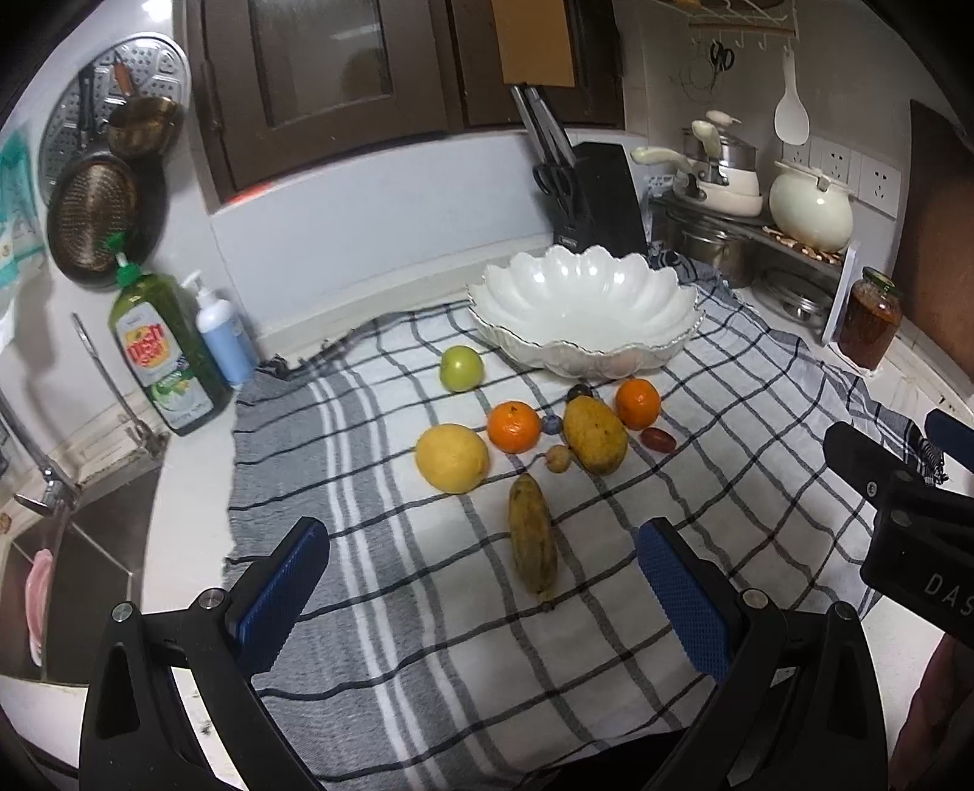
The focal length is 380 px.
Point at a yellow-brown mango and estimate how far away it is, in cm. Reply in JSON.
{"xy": [595, 434], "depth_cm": 29.8}
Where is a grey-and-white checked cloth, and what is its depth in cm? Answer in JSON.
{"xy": [609, 639], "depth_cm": 20.3}
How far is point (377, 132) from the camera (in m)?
0.418
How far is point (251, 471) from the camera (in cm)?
34.3
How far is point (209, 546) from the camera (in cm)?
28.3
